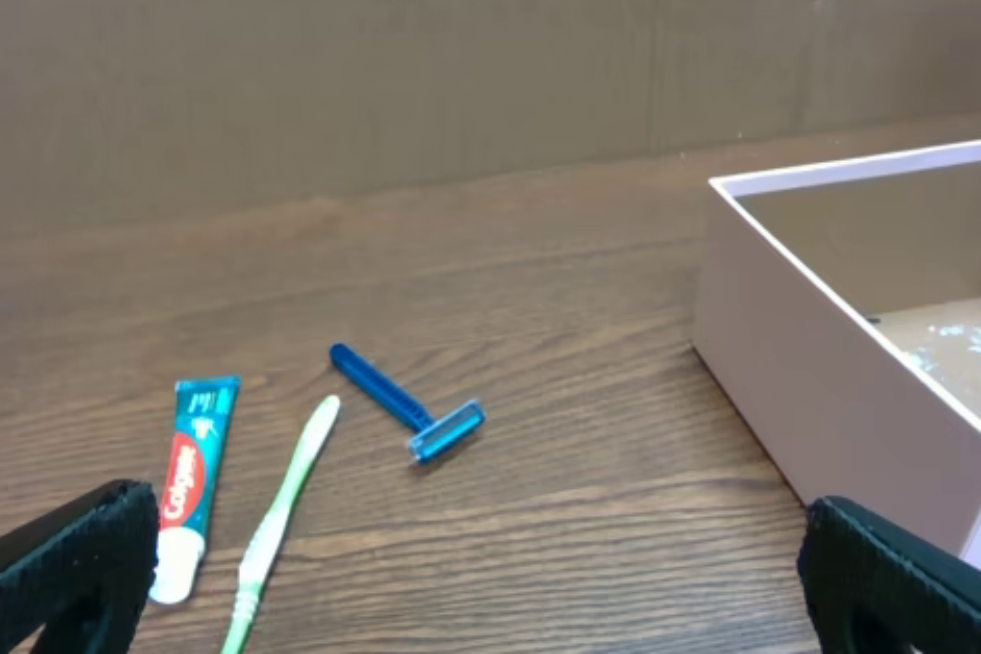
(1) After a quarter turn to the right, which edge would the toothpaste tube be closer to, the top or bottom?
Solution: Top
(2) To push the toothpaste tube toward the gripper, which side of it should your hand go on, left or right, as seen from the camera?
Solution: Left
